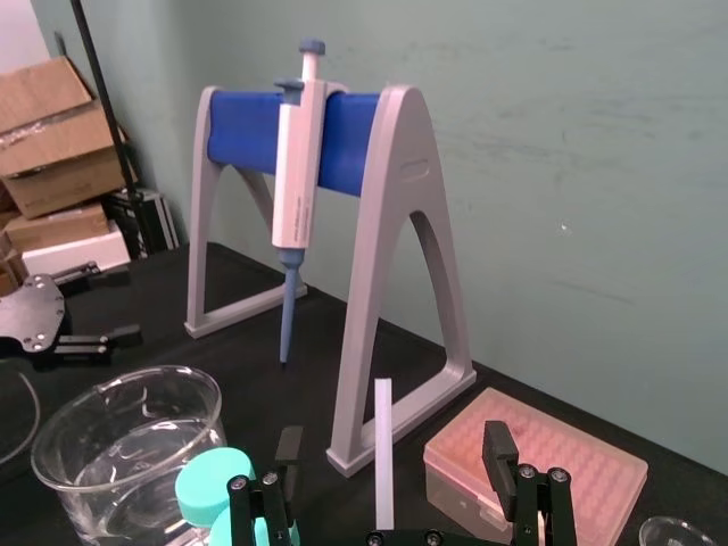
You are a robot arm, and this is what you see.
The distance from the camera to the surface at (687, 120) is 486 millimeters.
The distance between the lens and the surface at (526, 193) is 651 millimeters.
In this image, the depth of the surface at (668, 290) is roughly 561 millimeters.
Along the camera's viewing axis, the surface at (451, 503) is 300 millimeters out.
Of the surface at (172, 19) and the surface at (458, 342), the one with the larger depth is the surface at (172, 19).
